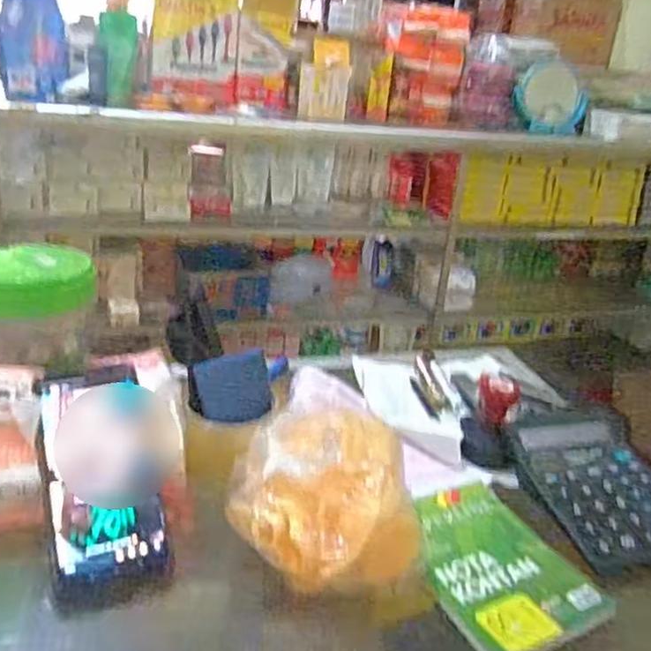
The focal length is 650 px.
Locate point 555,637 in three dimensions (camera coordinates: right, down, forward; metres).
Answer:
(0.147, 0.197, 0.444)

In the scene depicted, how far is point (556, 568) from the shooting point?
497 millimetres

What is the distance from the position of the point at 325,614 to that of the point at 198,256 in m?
0.952

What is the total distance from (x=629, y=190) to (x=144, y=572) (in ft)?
4.914

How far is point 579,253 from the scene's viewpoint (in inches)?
70.42

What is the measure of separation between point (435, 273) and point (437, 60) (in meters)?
0.496

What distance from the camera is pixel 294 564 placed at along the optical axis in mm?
442

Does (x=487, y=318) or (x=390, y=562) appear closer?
(x=390, y=562)

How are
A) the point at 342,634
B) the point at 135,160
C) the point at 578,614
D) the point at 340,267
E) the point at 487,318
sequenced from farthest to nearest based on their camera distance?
the point at 487,318 → the point at 340,267 → the point at 135,160 → the point at 342,634 → the point at 578,614

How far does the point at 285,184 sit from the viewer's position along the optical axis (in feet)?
4.889

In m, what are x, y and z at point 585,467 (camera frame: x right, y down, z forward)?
(0.221, 0.118, 0.576)

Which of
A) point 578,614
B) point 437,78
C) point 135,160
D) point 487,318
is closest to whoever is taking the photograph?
point 578,614

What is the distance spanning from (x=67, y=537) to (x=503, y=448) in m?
0.364

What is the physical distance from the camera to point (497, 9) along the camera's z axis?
2.196 meters

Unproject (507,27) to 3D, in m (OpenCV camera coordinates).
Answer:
(0.630, -1.033, 2.163)

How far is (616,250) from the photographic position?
5.765ft

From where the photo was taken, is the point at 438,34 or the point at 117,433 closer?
the point at 117,433

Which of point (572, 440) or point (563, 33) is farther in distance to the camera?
point (563, 33)

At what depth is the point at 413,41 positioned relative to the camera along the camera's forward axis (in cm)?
135.7

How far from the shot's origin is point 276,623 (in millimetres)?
666

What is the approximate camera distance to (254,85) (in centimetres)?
133.8

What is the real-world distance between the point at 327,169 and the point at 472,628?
116.6 cm

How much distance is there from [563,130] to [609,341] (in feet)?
2.425
